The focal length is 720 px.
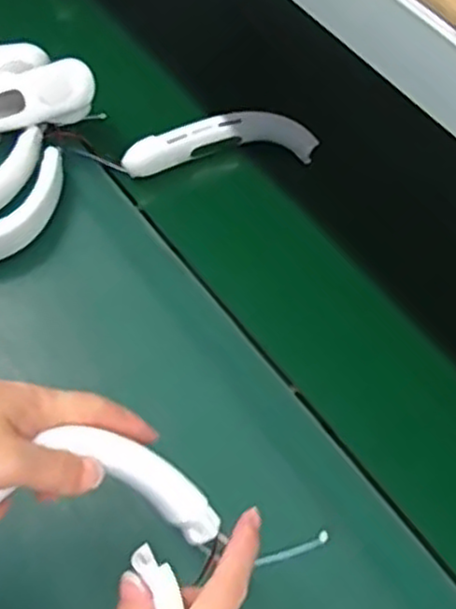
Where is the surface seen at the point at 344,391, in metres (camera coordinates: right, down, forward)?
(0.143, 0.102, 0.896)

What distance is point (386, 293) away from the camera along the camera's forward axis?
88.3 centimetres

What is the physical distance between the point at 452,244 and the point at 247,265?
0.25 metres

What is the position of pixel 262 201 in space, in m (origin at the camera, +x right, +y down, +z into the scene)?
(0.042, -0.125, 0.854)

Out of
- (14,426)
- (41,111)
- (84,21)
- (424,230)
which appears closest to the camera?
(14,426)

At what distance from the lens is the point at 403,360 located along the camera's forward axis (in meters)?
0.88

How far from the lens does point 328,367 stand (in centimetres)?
90.3

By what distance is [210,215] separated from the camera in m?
0.85

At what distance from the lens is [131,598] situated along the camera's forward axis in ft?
1.24

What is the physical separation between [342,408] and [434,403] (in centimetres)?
10.9

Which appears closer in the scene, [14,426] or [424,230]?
[14,426]

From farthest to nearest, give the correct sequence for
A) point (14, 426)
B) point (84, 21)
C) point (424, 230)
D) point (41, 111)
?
point (84, 21), point (424, 230), point (41, 111), point (14, 426)

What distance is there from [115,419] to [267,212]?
510 mm

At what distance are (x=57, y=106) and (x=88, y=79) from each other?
42 millimetres

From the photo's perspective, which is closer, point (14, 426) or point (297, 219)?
point (14, 426)

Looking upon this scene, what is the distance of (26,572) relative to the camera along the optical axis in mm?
590

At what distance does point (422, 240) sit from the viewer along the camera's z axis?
86.0 centimetres

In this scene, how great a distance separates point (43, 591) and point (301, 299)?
44.8 cm

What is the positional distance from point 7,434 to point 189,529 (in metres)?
0.12

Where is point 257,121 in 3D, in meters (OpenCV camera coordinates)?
(0.032, -0.196, 0.745)

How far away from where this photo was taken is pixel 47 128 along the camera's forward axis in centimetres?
74.7

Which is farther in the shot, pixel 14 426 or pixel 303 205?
pixel 303 205

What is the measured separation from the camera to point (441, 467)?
33.80 inches
